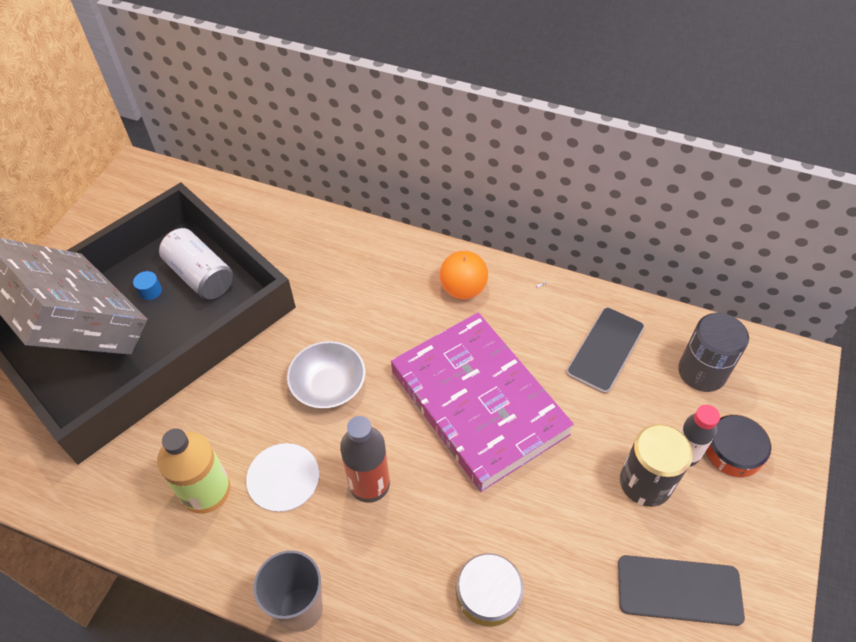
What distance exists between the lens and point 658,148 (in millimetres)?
1150

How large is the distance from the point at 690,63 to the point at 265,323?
2.51 meters

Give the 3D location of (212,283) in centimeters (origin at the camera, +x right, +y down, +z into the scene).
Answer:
(-34.6, -6.0, 124.8)

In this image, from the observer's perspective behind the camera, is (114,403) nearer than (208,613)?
No

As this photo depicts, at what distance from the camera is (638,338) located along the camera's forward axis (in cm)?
122.1

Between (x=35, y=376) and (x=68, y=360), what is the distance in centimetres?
5.2

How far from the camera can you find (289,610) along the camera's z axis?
3.255 ft

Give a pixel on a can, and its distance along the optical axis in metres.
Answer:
(713, 352), 1.088 metres

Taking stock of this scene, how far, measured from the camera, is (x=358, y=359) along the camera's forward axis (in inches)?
46.54

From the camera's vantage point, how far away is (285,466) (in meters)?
1.11

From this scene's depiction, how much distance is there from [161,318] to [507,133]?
2.076 ft

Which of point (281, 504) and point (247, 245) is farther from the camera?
point (247, 245)

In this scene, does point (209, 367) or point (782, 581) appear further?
point (209, 367)

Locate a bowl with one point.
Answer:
(326, 374)

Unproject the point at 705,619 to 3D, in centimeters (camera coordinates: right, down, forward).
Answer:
(34.9, 37.6, 97.5)

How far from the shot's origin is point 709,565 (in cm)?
101.4

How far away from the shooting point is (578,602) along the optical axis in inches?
39.27

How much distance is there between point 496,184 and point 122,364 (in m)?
0.68

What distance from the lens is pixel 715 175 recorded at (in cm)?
115.1
